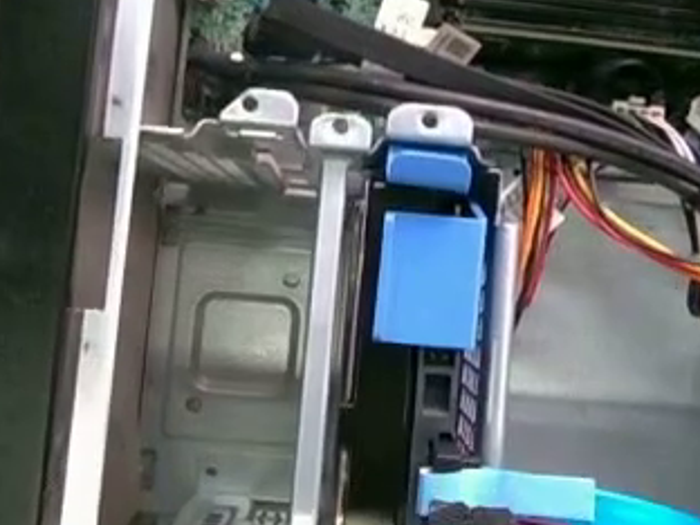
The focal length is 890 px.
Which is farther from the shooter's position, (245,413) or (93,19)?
(245,413)

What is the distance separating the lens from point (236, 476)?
332 mm

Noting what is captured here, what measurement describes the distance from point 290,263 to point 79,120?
0.575 ft

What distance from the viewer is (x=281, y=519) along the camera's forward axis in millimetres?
312

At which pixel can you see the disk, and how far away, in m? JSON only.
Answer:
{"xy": [431, 319], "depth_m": 0.177}

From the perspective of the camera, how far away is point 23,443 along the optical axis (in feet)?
0.527

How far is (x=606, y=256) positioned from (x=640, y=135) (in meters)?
0.084

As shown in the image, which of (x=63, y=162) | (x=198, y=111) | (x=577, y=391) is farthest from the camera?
(x=577, y=391)

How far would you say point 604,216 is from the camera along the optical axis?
0.255 meters

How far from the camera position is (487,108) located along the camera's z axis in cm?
24.6

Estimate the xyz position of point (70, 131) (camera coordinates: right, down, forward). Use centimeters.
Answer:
(-4.9, -2.4, 16.0)

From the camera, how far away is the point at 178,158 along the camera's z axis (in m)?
0.230

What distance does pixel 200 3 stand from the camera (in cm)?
31.6

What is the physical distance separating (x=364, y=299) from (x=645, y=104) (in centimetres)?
16.7

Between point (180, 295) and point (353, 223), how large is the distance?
0.160m

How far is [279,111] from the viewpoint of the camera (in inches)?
6.95

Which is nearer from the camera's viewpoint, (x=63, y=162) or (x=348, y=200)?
(x=63, y=162)

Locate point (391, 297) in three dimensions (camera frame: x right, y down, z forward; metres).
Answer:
(0.008, 0.007, 0.177)
